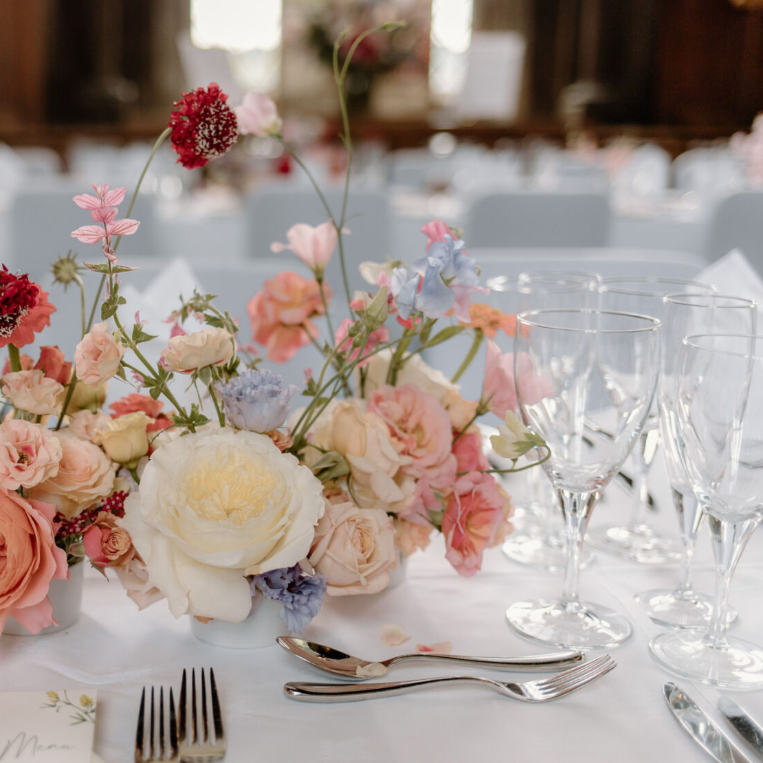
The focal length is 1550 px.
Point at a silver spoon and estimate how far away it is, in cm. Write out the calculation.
Location: (378, 669)
Edges: (281, 647), (581, 662)
Size in pixels = sqrt((581 - 281)^2 + (662 - 647)^2) = 300 px
True size ≈ 16.3 cm
Depth = focal length * true size / size in pixels = 1550 * 16.3 / 300 = 84.2 cm
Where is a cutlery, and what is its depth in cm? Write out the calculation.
Location: (502, 687)
Edges: (284, 694), (613, 667)
Size in pixels = sqrt((613 - 284)^2 + (694 - 667)^2) = 330 px
True size ≈ 17.4 cm
Depth = focal length * true size / size in pixels = 1550 * 17.4 / 330 = 81.7 cm
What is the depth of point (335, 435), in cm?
88.3
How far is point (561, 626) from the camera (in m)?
0.894
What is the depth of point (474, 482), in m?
0.888
